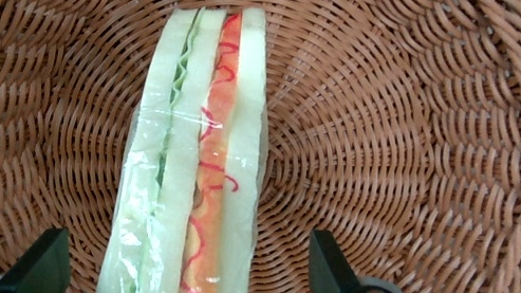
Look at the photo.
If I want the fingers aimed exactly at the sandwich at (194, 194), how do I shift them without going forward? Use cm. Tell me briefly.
0.2 cm right and 2.3 cm up.
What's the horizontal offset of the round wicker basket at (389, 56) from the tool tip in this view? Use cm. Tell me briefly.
Roughly 10.1 cm right.
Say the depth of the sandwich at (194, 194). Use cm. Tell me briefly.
Roughly 14.7 cm from the viewpoint.
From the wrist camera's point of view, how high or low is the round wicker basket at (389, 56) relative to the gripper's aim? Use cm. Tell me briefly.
Move 6.8 cm up.
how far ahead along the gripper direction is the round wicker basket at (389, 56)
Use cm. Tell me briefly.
About 6.5 cm.
